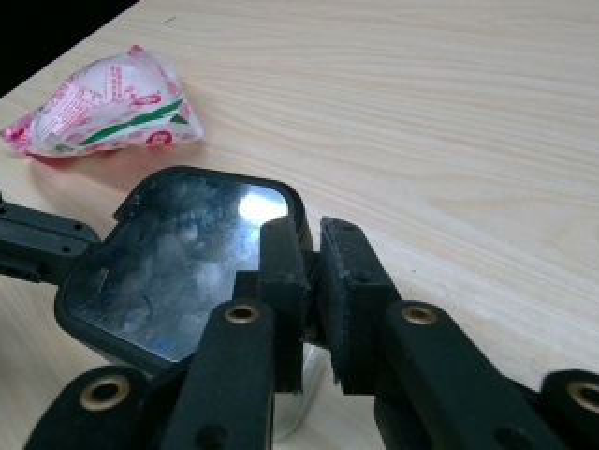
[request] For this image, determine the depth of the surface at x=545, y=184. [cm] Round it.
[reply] 22 cm
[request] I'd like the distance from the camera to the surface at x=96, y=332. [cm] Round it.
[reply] 12 cm
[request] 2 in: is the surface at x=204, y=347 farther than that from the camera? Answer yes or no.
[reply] yes
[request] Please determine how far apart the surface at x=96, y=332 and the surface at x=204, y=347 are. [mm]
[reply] 79 mm
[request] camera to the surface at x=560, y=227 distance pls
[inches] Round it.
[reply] 8 in
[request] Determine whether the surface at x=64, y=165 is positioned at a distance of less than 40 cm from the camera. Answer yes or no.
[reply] yes
